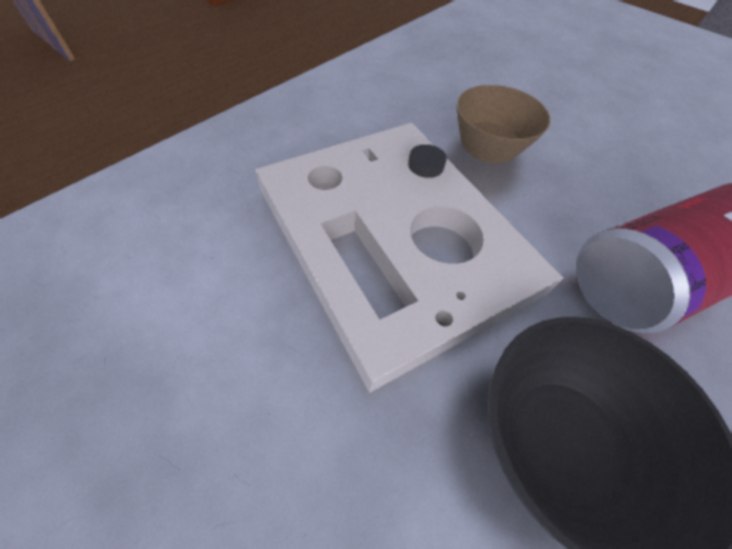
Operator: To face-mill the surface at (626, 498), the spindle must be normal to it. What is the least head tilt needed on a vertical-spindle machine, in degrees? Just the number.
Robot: 39
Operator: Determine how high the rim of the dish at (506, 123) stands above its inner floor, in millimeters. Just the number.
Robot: 30
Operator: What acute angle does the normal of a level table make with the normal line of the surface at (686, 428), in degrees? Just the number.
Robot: 68
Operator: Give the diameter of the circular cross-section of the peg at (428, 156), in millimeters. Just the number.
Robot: 29
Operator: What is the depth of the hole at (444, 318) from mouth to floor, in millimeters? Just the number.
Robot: 16
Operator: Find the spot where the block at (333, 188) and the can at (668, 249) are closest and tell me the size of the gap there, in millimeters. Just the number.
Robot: 19
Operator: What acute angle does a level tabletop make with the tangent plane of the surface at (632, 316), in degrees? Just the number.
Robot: 90
